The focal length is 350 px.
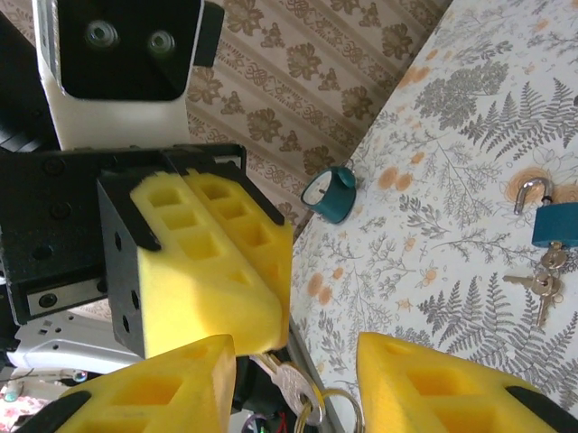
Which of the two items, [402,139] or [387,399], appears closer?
[387,399]

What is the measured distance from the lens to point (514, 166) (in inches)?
14.23

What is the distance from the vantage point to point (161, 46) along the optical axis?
0.114 meters

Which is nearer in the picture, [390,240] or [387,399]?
[387,399]

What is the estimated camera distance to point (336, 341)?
1.525ft

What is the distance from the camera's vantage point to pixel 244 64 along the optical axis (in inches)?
25.38

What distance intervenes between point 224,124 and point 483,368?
656 millimetres

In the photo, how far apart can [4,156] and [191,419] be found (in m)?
0.099

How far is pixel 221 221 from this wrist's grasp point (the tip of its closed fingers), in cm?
4.3

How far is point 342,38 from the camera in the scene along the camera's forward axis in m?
0.674

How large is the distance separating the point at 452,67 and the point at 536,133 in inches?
8.77

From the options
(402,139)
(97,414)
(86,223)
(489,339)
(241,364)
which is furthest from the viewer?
(402,139)

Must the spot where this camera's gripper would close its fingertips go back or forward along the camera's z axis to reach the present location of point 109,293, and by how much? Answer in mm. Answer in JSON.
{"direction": "forward", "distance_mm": 27}

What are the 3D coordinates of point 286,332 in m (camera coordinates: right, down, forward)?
(-0.001, 0.031, 0.094)

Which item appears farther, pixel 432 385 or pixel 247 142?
pixel 247 142

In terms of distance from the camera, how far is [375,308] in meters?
0.434

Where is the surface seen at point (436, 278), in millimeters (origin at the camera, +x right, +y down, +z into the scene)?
(156, 67, 378)

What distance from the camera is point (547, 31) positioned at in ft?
1.339

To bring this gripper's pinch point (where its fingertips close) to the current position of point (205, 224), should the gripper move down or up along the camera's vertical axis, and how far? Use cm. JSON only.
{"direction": "up", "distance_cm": 3.3}

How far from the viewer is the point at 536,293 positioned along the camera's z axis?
28.4cm

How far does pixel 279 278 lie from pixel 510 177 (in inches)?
13.89

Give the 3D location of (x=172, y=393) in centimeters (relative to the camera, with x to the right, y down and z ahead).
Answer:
(-2.5, 3.7, 7.2)

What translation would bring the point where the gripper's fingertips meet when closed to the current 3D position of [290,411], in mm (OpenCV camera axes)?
(-3, 220, 364)

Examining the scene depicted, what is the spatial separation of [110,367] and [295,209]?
1.507 ft

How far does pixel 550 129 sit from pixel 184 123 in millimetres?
369

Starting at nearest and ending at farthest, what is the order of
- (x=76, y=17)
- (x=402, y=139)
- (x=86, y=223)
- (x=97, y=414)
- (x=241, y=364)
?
(x=97, y=414) < (x=76, y=17) < (x=86, y=223) < (x=241, y=364) < (x=402, y=139)

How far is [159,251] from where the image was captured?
8.9 cm
